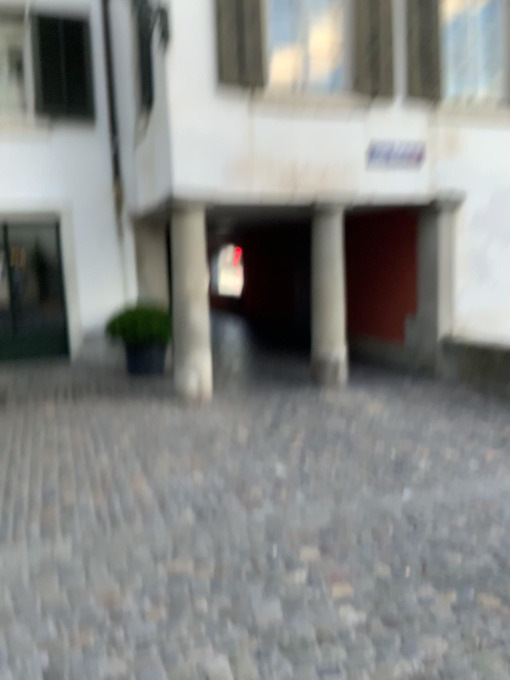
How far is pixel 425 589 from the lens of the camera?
95.7 inches

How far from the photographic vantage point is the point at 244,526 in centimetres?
298

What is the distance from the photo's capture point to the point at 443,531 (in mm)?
2953

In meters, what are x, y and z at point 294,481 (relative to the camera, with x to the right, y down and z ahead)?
(0.26, 0.94, 3.61)

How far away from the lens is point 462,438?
450 centimetres

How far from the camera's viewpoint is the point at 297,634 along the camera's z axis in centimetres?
214

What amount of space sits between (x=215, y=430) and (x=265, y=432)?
0.41m

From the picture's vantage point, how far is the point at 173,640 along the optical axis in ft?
6.88

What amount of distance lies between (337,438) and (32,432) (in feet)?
7.85

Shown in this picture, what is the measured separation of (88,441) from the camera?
430 cm

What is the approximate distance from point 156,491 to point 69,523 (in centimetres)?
57

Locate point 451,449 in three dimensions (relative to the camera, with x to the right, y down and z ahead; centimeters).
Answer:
(147, 87, 425)

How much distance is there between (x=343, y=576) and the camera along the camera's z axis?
2.52m

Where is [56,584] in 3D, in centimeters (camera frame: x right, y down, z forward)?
(-84, 107, 244)

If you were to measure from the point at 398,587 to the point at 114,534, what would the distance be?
1407 mm

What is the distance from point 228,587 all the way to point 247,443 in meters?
1.91

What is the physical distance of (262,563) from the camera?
2.62 m
